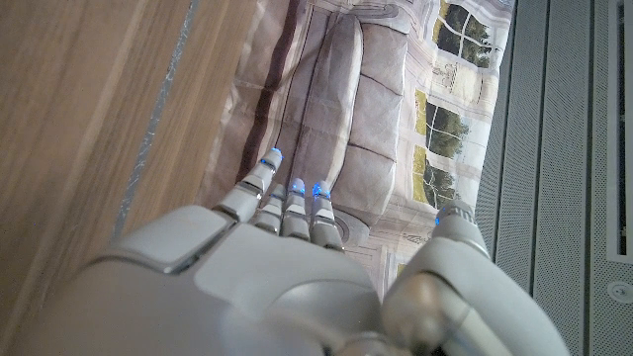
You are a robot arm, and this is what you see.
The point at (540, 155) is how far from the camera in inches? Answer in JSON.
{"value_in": 47.6}
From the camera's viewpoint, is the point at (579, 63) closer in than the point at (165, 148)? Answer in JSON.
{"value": false}
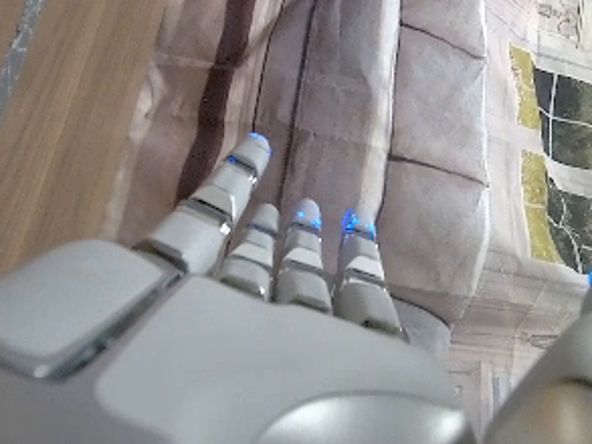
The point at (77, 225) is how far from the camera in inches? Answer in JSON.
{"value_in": 18.1}
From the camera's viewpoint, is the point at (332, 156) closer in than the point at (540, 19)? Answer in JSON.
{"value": true}
